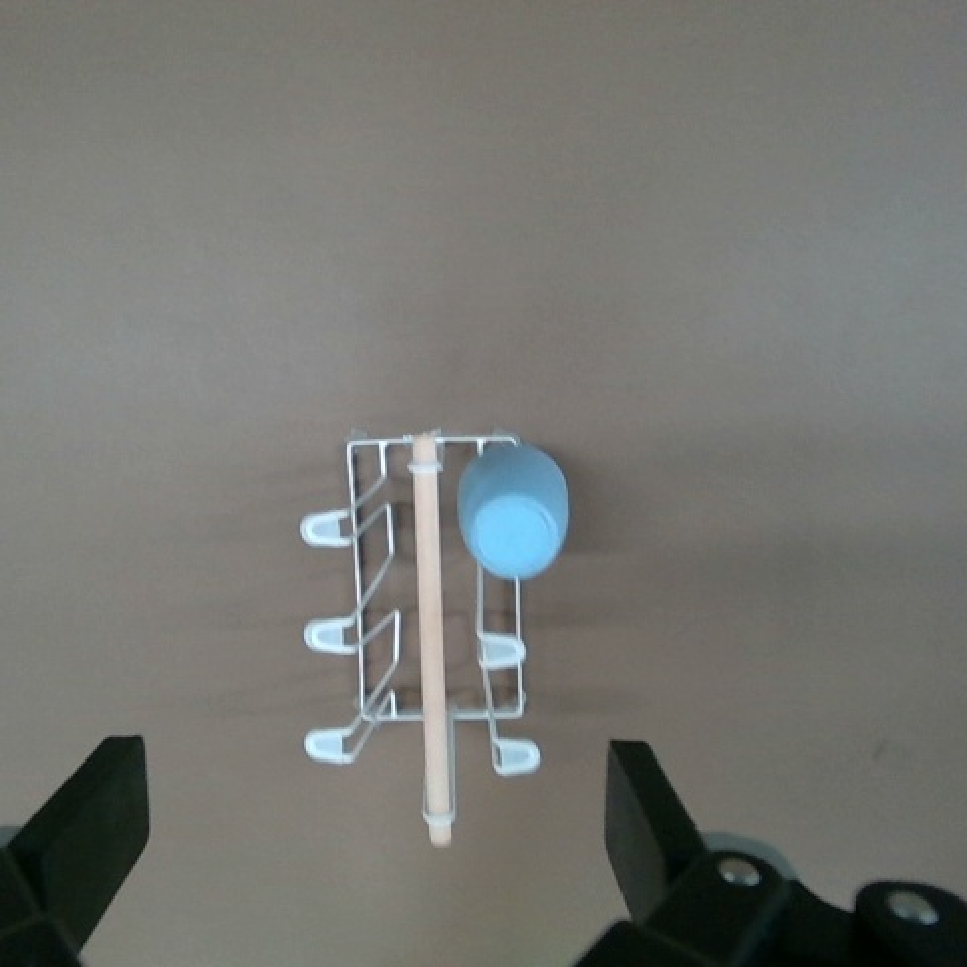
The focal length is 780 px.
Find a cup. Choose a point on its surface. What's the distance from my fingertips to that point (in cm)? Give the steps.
Where the fingertips would meet: at (376, 787), depth ≈ 16.4 cm
Cup: at (514, 512), depth ≈ 45.9 cm
Forward = object depth − fingertip depth = 45.9 − 16.4 = 29.5 cm
Right of the fingertips ≈ 6.3 cm
Down from the fingertips ≈ -5.0 cm
Distance = √(forward² + right² + down²) = √(29.5² + 6.3² + (-5.0)²) = 30.6 cm
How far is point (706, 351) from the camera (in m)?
0.597
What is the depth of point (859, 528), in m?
0.612
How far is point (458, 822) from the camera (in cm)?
66.1
